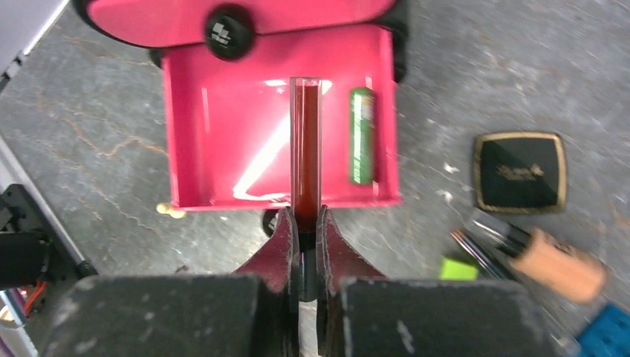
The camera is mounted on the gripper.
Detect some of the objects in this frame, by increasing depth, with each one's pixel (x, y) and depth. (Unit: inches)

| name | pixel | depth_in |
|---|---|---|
| green tube | [362, 99] | 8.8 |
| black compact case | [515, 172] | 10.0 |
| black cosmetic pencil | [492, 265] | 10.1 |
| pink box | [228, 125] | 10.5 |

